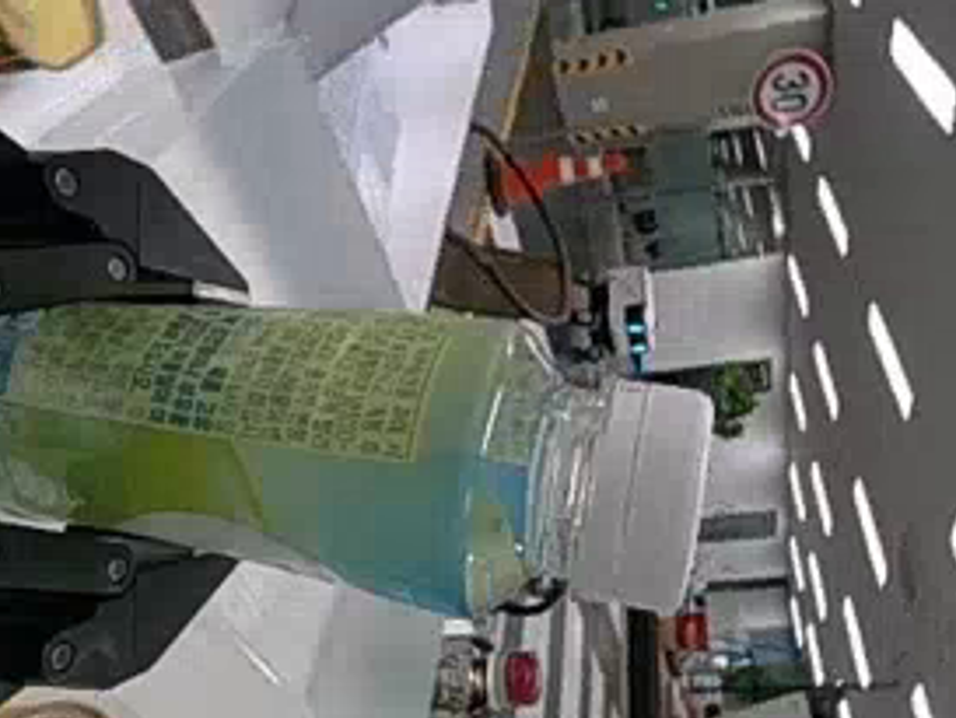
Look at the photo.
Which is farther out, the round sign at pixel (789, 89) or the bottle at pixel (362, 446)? The round sign is further.
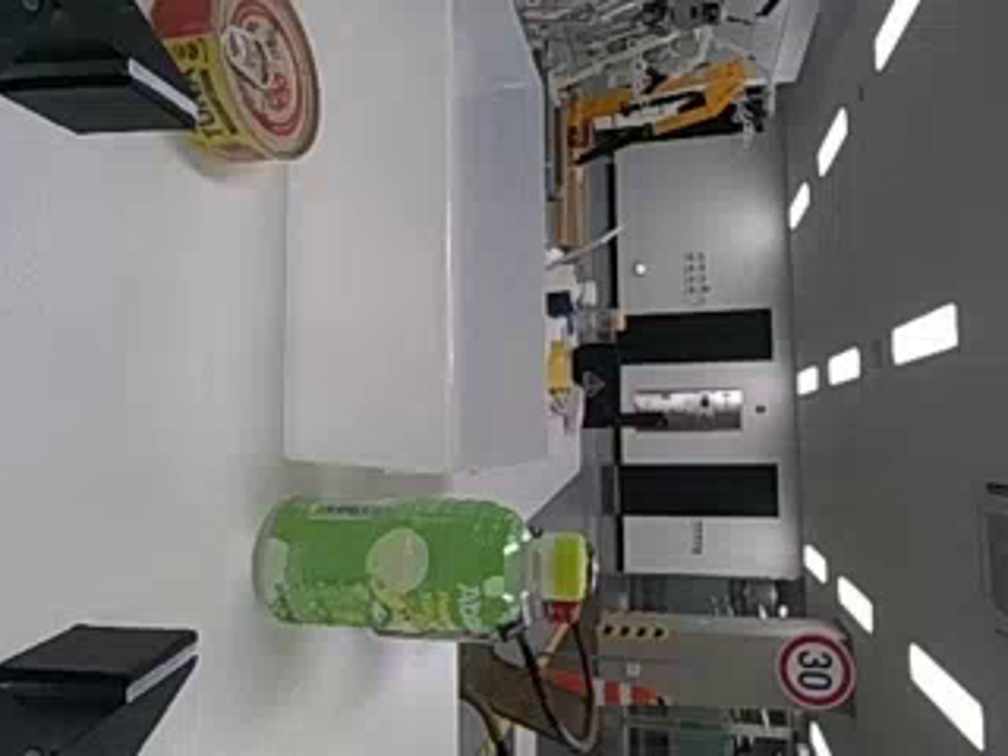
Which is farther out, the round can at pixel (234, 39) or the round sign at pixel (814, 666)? The round sign is further.
